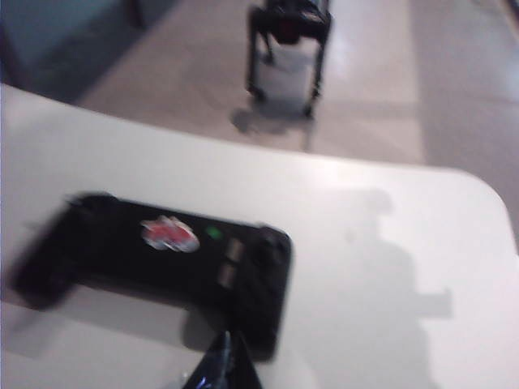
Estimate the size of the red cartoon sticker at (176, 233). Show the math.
Physical size ~ 4.7 cm
Opposite edges: (143, 230), (195, 236)
Size in pixels = sqrt((195 - 143)**2 + (236 - 230)**2) = 52 px
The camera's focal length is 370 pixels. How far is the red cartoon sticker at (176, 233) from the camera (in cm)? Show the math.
Distance = focal length * physical size / size in pixels = 370 * 4.7 / 52 = 33.4 cm
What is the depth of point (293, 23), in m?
1.342
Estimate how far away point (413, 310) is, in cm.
31.5
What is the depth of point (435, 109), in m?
1.702
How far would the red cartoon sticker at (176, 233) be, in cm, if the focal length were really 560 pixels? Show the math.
Distance = focal length * physical size / size in pixels = 560 * 4.7 / 52 = 50.6 cm
